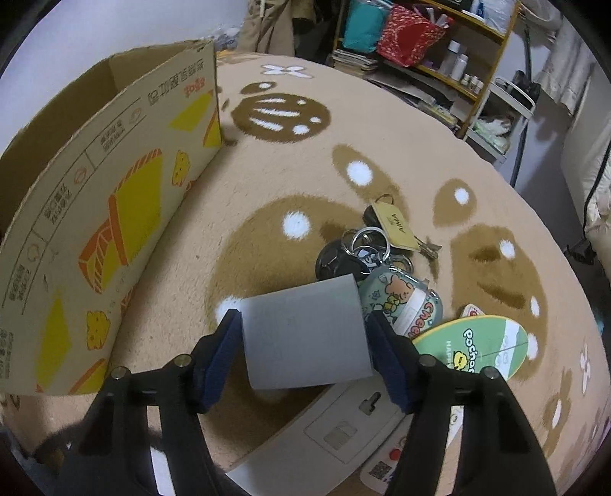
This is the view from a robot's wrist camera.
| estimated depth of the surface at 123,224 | 0.106 meters. |
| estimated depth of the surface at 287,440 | 0.096 meters. |
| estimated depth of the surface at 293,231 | 0.166 meters. |
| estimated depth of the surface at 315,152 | 0.206 meters. |
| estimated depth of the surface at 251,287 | 0.145 meters. |
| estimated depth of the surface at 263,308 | 0.114 meters. |
